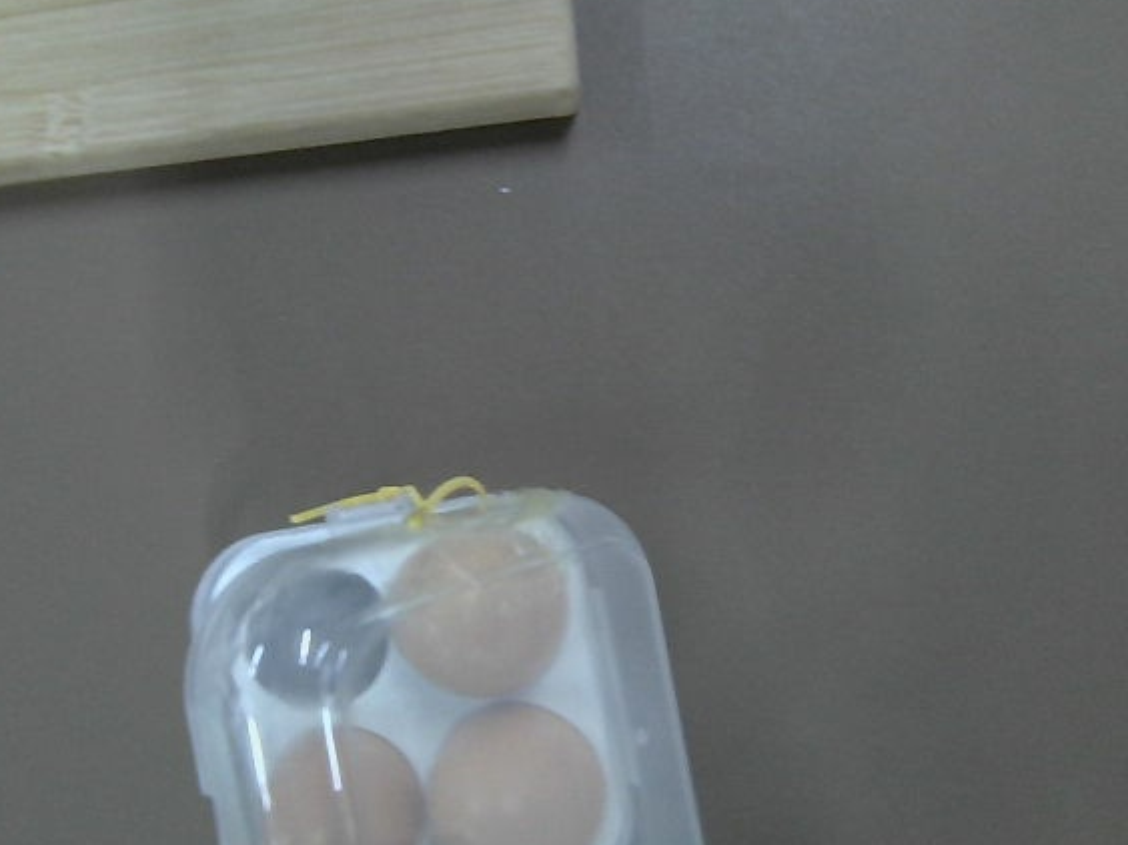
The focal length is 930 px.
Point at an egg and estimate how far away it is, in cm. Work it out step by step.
Location: (515, 783)
Edges: (436, 759), (594, 838)
Span in pixels = sqrt((594 - 436)**2 + (838 - 759)**2) = 177 px
Physical span ~ 4.2 cm
Distance = focal length * physical span / span in pixels = 930 * 4.2 / 177 = 22.1 cm
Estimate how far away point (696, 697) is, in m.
0.259
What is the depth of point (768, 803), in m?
0.257
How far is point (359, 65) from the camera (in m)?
0.252
